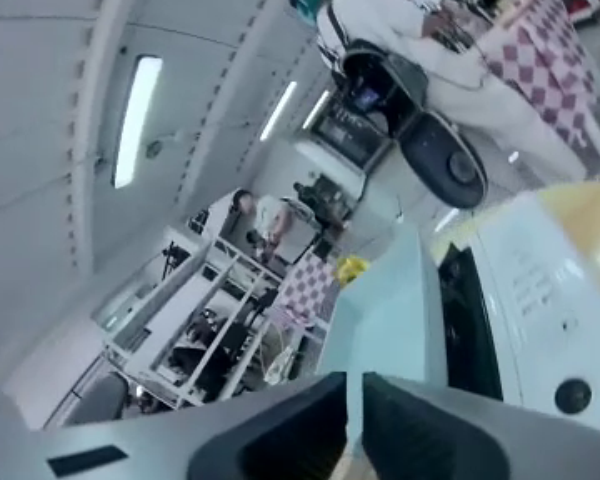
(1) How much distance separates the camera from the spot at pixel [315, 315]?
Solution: 207.3 cm
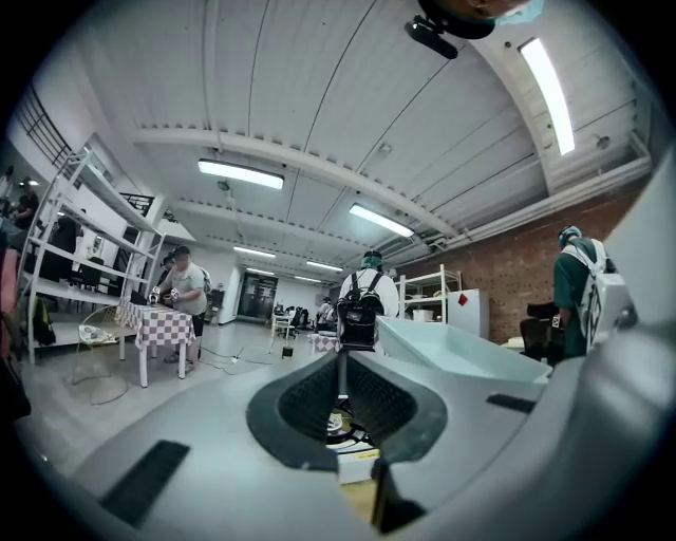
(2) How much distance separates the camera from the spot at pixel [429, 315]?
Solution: 274.7 cm
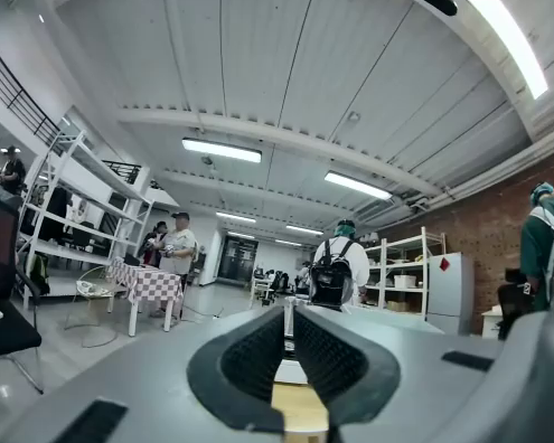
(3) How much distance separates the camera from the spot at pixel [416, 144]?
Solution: 181.5 cm
